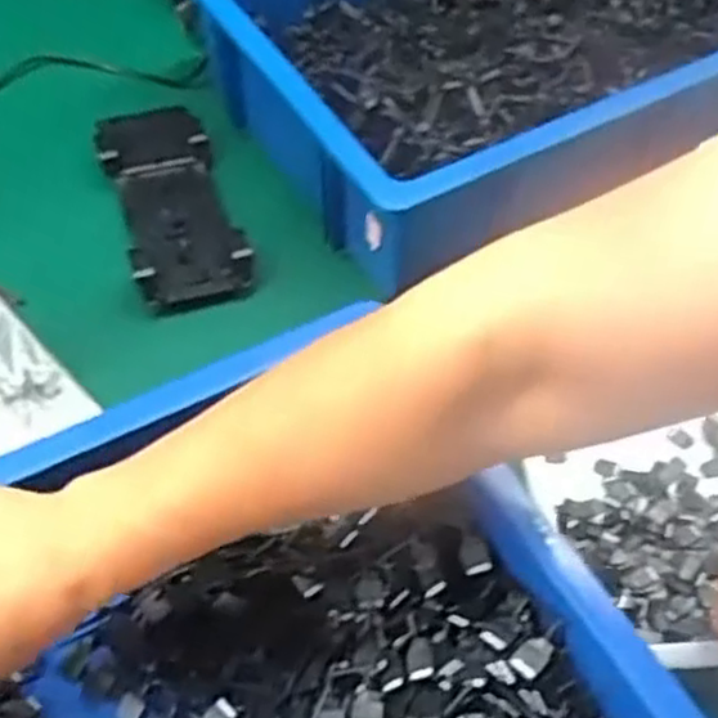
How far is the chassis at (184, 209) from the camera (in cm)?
65.6
